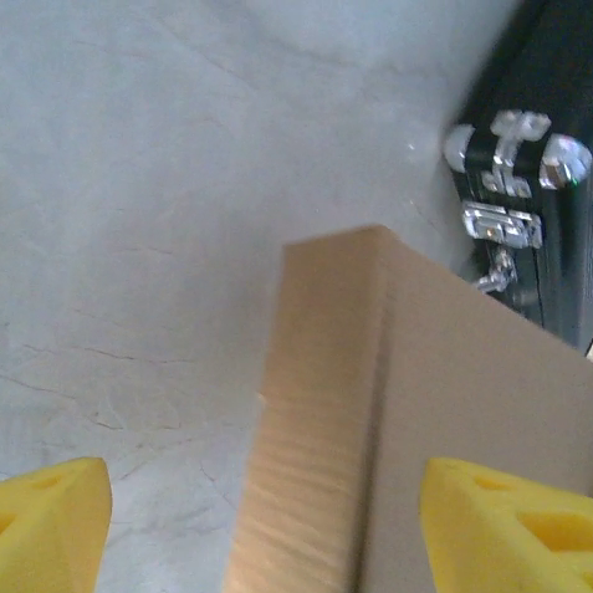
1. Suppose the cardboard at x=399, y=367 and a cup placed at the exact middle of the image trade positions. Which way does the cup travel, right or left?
right
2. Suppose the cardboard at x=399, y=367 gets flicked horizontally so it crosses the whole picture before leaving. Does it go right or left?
left
